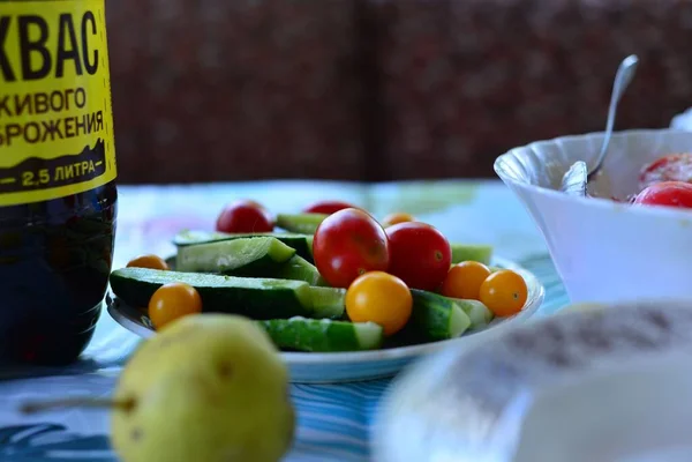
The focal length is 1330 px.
<question>To pick up the red cherry tomato at (x=350, y=246), how wide is it across in inches? Tell me briefly.</question>
<answer>Around 1.3 inches, I'd say.</answer>
<question>nearer the camera? the spoon handle or the white ceramic plate at (x=361, y=358)
Answer in a sentence.</question>
<answer>I'd say the white ceramic plate.</answer>
<question>The yellow cherry tomato at (x=380, y=300) width in inches? Tell me briefly.</question>
<answer>roughly 1.2 inches</answer>
<question>Longest side of the white ceramic plate at (x=361, y=358) — how long in inches? Tell me briefly.</question>
<answer>Estimated 7.5 inches.</answer>
<question>wondering how long the cucumber slice at (x=233, y=293) is
I need it in inches. Answer in a sentence.</question>
<answer>I make the cucumber slice at (x=233, y=293) about 4.4 inches.</answer>
